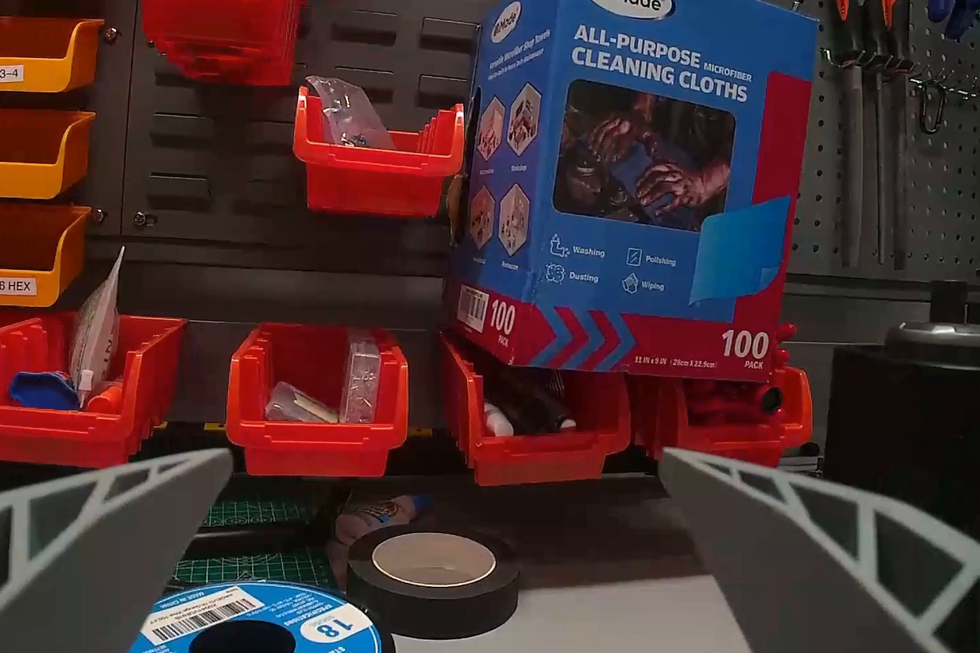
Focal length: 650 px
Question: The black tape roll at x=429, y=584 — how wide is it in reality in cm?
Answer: 10.3 cm or so.

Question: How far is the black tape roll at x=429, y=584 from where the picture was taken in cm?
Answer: Maybe 38.4 cm.

